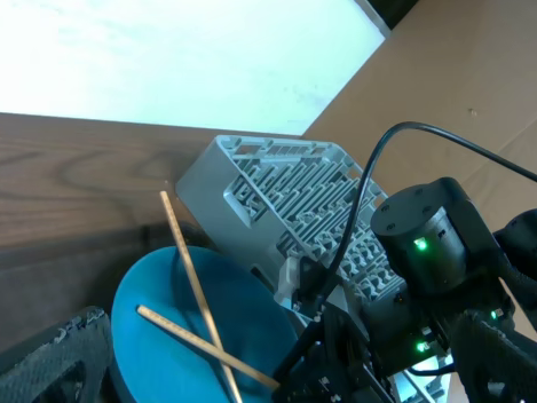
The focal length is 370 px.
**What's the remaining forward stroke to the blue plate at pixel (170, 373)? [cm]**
around 15.7 cm

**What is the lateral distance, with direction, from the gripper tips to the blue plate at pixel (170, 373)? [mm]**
left by 99 mm

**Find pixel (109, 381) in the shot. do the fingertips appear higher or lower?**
higher

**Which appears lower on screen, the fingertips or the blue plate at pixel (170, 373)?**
the blue plate at pixel (170, 373)

